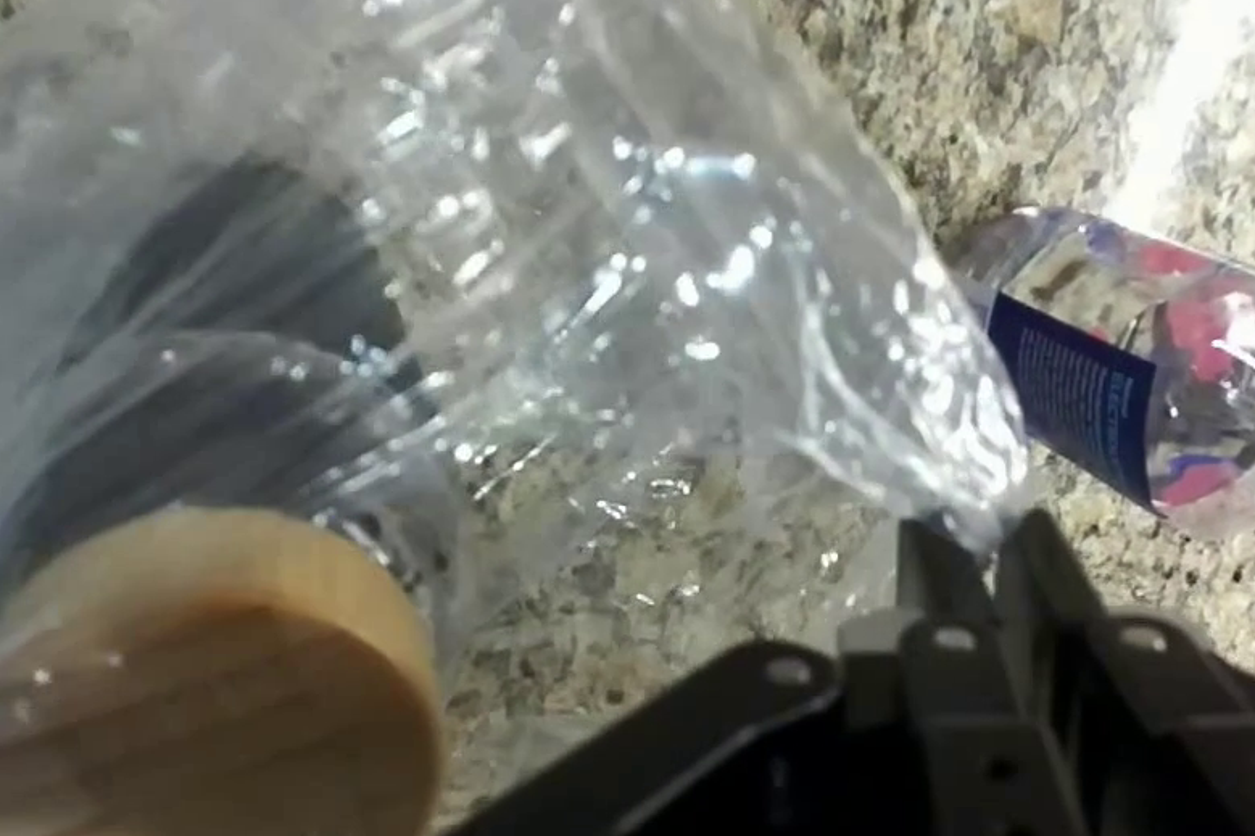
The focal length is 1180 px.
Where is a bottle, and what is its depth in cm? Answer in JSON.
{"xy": [1199, 401], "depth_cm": 29.0}
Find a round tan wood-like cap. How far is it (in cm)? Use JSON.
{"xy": [197, 753], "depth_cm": 12.4}
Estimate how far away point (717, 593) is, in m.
0.41
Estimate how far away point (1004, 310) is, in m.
0.35
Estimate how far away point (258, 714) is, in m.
0.12
